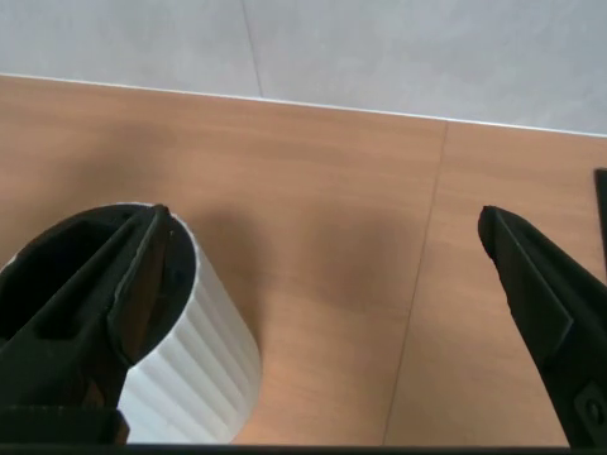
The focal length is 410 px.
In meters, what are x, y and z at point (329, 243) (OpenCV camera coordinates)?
(0.034, 0.021, 0.558)

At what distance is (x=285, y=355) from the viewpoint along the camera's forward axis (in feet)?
1.507

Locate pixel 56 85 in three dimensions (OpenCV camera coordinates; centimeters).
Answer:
(-54.9, -31.6, 90.8)

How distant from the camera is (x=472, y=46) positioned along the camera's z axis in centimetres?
58.2

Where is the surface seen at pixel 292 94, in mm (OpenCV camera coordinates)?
(-20, -239, 742)

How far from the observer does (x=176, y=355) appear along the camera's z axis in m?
0.270

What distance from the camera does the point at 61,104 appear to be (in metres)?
0.873

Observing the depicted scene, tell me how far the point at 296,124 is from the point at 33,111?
58.4 centimetres

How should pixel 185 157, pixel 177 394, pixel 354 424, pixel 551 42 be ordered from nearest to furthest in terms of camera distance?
1. pixel 177 394
2. pixel 354 424
3. pixel 551 42
4. pixel 185 157

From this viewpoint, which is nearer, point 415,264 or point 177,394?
point 177,394

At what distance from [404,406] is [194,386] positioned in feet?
0.721

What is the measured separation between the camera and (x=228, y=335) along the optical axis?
33.9 centimetres

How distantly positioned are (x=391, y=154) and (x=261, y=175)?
20.9cm

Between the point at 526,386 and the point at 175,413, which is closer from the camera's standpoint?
the point at 175,413

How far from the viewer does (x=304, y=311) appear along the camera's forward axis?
492mm

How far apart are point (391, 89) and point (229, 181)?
299mm

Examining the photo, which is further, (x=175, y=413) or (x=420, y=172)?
(x=420, y=172)

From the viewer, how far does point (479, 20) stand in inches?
21.78

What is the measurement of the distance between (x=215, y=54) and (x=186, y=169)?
0.215 m

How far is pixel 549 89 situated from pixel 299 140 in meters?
0.377

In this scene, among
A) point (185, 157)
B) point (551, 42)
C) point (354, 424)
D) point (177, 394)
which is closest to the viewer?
point (177, 394)

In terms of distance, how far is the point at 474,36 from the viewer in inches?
22.46

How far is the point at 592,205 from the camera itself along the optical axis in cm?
56.4
